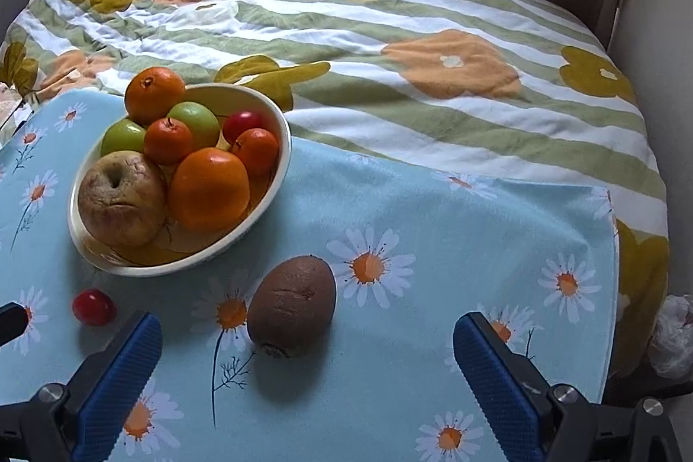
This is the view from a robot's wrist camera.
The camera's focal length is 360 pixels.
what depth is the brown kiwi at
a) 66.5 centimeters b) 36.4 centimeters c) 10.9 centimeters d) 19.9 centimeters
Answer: d)
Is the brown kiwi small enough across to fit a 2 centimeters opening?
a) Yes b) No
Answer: b)
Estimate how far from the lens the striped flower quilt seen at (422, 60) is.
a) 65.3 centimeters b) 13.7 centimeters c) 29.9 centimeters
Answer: a)
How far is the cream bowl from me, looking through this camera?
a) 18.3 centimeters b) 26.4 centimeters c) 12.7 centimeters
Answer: b)
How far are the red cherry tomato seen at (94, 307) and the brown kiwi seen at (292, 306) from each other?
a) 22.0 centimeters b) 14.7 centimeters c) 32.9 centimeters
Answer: b)
